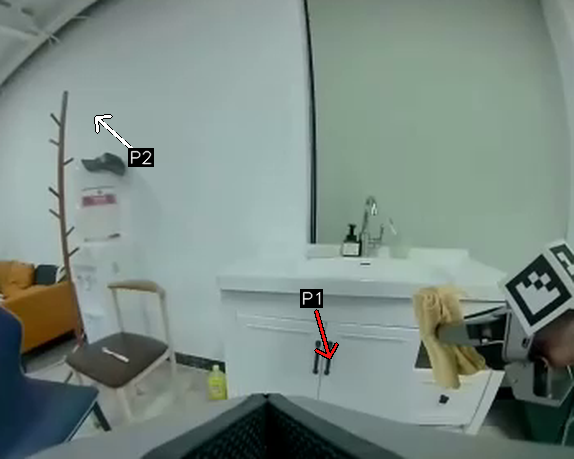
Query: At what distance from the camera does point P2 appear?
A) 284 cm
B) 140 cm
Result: B
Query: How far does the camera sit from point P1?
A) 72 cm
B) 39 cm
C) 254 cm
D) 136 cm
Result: A
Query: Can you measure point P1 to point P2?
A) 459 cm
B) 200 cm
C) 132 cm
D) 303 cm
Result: B
